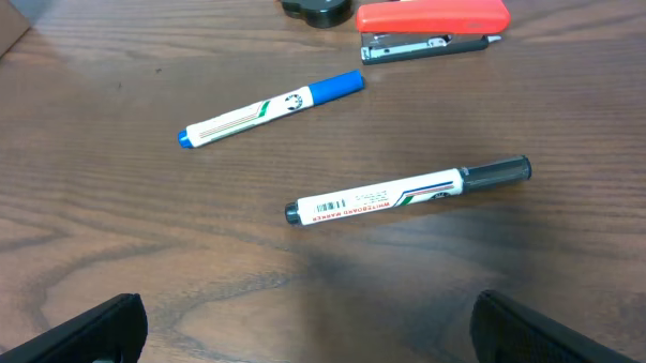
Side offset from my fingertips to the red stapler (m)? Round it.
Probably 0.08 m to the right.
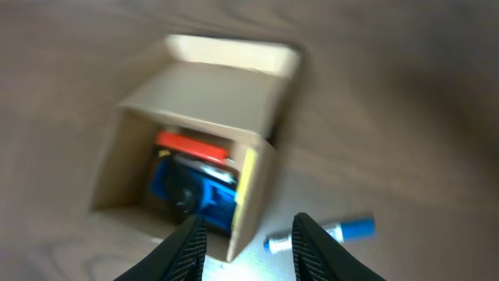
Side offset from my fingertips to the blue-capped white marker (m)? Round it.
Probably 0.13 m to the right.
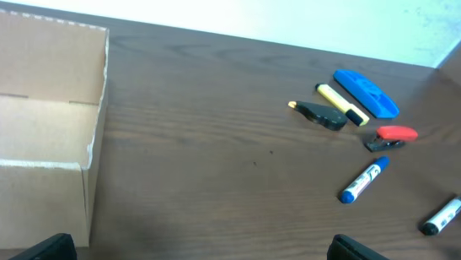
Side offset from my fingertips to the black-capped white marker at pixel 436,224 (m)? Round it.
Probably 0.29 m to the right.
